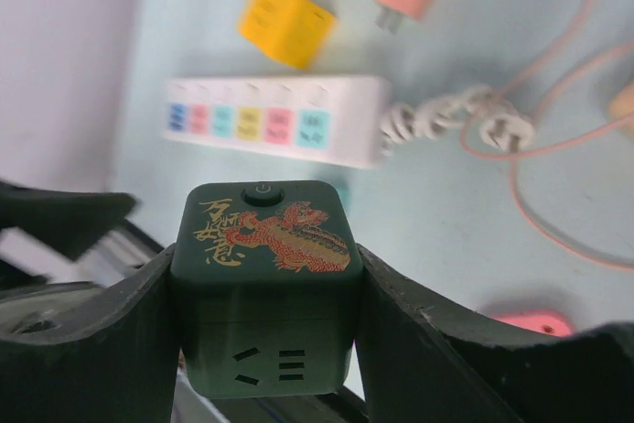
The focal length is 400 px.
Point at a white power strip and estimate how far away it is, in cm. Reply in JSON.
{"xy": [296, 116], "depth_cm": 37.8}
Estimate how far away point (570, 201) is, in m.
0.27
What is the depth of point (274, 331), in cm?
10.8
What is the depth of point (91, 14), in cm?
62.6
